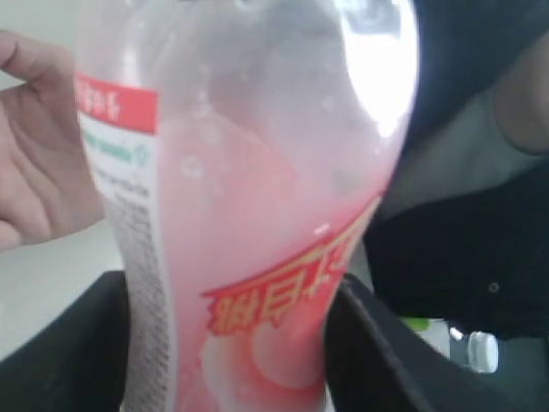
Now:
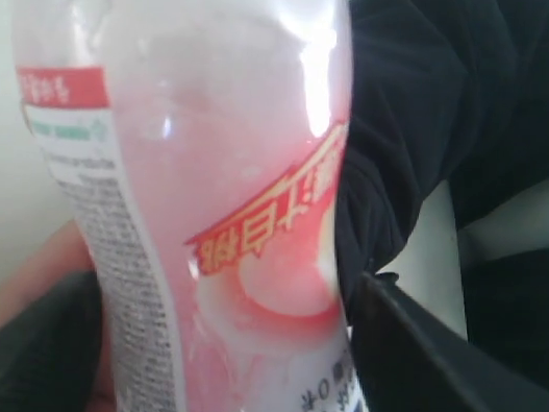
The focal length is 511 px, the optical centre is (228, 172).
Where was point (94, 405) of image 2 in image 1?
moved
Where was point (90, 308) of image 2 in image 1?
on the gripper
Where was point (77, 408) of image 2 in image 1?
on the gripper
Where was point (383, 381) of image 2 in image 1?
on the gripper
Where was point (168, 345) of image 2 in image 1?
moved
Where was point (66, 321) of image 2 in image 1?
on the gripper
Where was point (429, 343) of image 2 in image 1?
on the gripper
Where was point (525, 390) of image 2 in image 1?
on the gripper
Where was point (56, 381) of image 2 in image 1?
on the gripper
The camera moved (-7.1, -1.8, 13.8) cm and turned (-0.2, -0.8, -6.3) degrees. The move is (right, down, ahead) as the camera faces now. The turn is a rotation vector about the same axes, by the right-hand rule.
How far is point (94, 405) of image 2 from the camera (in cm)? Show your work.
Same point in image 1: it moved, so can't triangulate
Depth ≈ 11.3 cm
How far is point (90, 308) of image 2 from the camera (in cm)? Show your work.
Same point in image 1: it moves with the camera, so can't triangulate
Depth ≈ 10.8 cm
